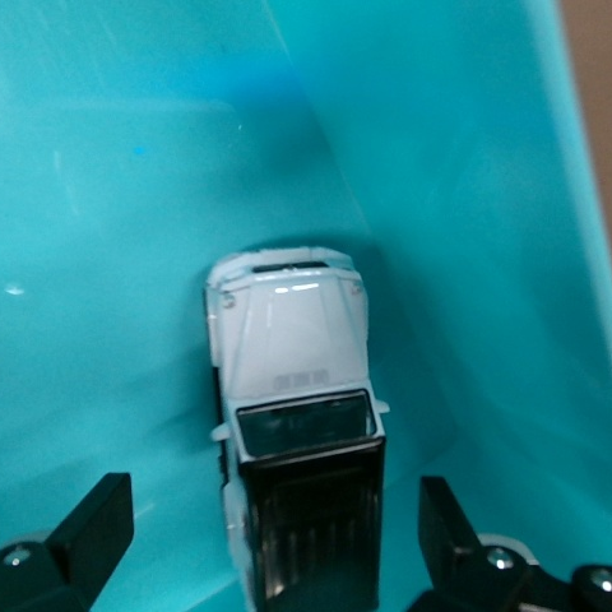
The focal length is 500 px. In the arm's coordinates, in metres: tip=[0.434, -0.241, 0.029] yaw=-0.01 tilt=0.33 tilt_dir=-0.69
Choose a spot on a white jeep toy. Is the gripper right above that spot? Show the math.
White jeep toy: at (295, 422)
Where the gripper would land: (280, 487)
Offset right in the image ≈ 0.004 m
Offset up in the image ≈ 0.029 m
Image right, in the arm's axes = (cos(yaw), sin(yaw)) = (cos(-0.01), sin(-0.01)) = (1.000, -0.010)
Image up, in the arm's axes = (-sin(yaw), cos(yaw)) = (0.010, 1.000)
Move = offset right × image right + offset up × image up = 0.004 × (1.000, -0.010) + 0.029 × (0.010, 1.000) = (0.004, 0.029) m
Goal = tip + move = (0.434, -0.241) + (0.004, 0.029) = (0.438, -0.212) m
Distance to move = √(0.004² + 0.029²) = 0.029 m
Lined up (within 0.02 m)? 0.029 ≥ 0.02, so no
